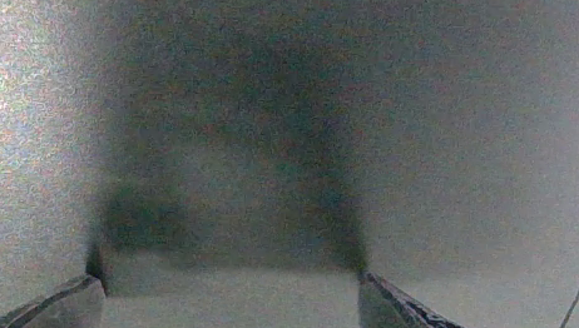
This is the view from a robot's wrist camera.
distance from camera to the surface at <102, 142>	11.9 centimeters
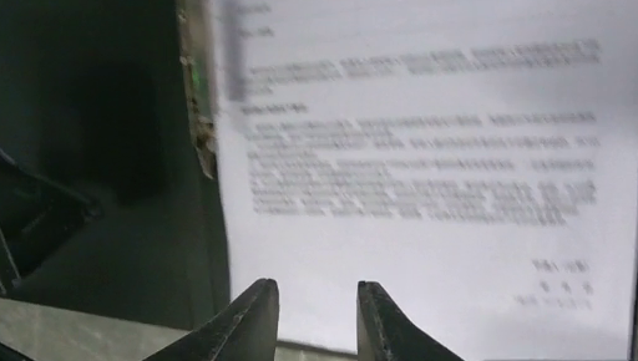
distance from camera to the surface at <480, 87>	24.7 centimeters
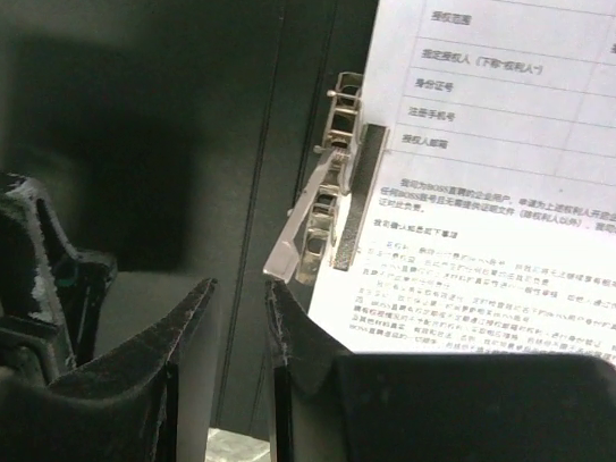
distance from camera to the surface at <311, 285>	24.3 centimeters
